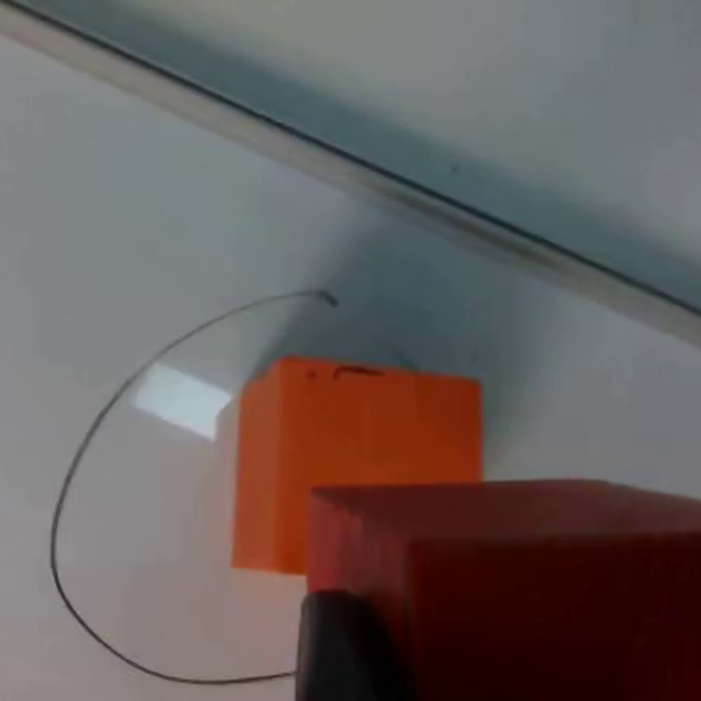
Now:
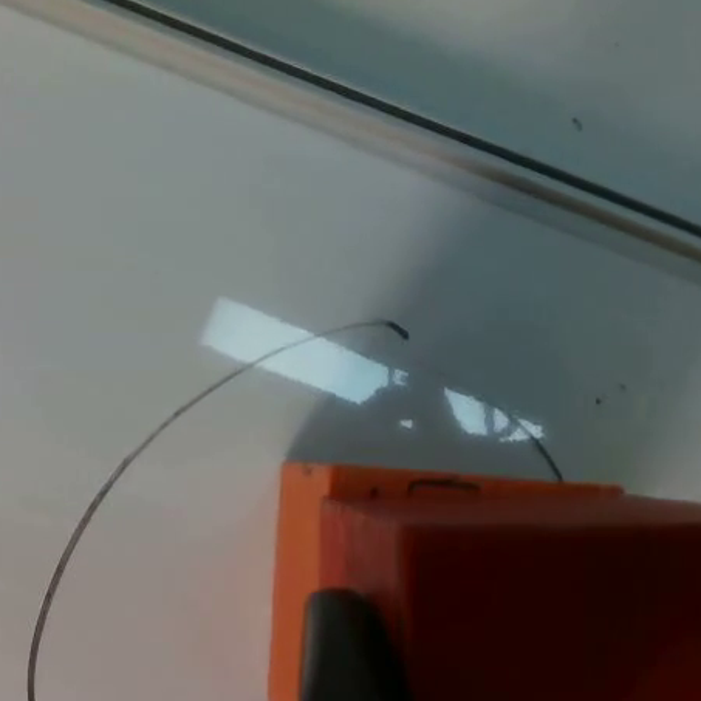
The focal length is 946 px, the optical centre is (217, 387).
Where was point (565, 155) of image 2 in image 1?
[447, 184]
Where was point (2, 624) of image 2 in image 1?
[27, 504]
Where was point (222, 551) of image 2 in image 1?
[197, 455]
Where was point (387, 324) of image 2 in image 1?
[320, 293]
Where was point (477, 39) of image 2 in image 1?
[385, 101]
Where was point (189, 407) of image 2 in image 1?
[175, 347]
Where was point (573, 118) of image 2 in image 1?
[452, 159]
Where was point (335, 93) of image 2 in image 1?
[284, 131]
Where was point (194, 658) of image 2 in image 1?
[174, 534]
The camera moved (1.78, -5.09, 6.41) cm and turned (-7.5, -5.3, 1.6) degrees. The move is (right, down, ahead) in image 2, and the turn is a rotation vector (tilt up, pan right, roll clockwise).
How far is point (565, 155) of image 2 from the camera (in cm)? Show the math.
Match in image 1: (447, 184)
Lens distortion: small
With the camera's turn undone = (447, 184) rotated by (7.5, 5.3, -1.6) degrees = (545, 34)
Disparity in y = 34 - 155 = -121 px
Pixels from centre = 34 - 387 = -353 px
Depth = (focal length * move down - pixels from centre * move ahead) / disparity = (946 * (-5.09) - (-353) * 6.41) / (-121) = (-4815.14 - (-2262.73)) / (-121) = -2552.41 / (-121) = 21.1 cm
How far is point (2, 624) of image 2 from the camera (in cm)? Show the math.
Match in image 1: (27, 504)
Lens distortion: small
With the camera's turn undone = (27, 504) rotated by (7.5, 5.3, -1.6) degrees = (119, 383)
Disparity in y = 383 - 624 = -241 px
Pixels from centre = 383 - 387 = -4 px
Depth = (focal length * move down - pixels from centre * move ahead) / disparity = (946 * (-5.09) - (-4) * 6.41) / (-241) = (-4815.14 - (-25.64)) / (-241) = -4789.5 / (-241) = 19.9 cm
